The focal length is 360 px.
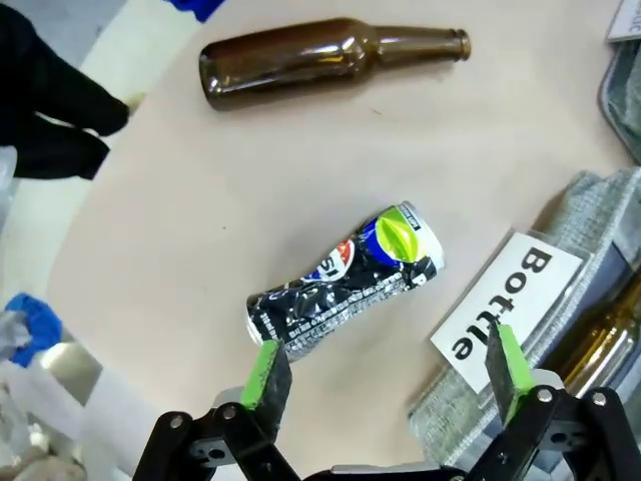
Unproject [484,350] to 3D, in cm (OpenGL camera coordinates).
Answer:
(10.7, -6.8, -21.4)

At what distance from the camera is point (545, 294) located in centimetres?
19.9

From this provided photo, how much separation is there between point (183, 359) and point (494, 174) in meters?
0.29

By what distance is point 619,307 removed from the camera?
0.23m

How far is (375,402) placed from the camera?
27.9 centimetres

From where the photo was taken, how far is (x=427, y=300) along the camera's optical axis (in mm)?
271

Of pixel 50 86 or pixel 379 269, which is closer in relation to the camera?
pixel 379 269

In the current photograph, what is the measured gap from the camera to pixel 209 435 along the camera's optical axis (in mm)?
91

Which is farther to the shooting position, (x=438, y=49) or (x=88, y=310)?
(x=88, y=310)

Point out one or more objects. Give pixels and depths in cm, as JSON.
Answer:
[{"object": "silver can", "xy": [346, 282], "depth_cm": 22.2}]

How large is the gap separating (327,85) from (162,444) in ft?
0.75

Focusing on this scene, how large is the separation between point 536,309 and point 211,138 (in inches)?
10.28

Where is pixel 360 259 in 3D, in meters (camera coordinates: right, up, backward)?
(0.025, -0.008, -0.224)

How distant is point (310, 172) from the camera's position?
0.872 feet

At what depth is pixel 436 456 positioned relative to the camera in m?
0.20

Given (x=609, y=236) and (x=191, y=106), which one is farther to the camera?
(x=191, y=106)

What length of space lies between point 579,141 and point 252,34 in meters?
0.28

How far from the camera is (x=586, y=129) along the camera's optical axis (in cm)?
25.5
